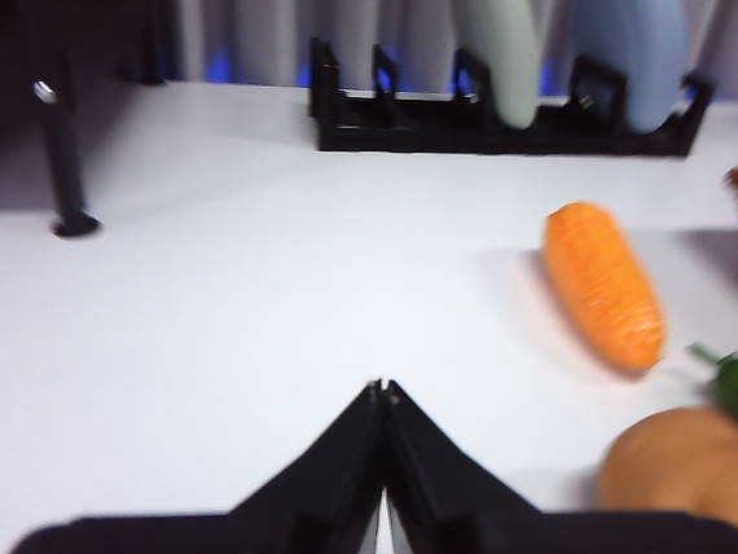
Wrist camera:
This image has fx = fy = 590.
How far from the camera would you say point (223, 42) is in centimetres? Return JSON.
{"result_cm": 73.8}

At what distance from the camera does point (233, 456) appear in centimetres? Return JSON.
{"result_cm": 25.0}

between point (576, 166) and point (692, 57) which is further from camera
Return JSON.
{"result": "point (692, 57)"}

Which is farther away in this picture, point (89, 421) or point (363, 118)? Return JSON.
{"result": "point (363, 118)"}

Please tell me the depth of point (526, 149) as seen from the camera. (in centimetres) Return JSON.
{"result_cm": 59.8}

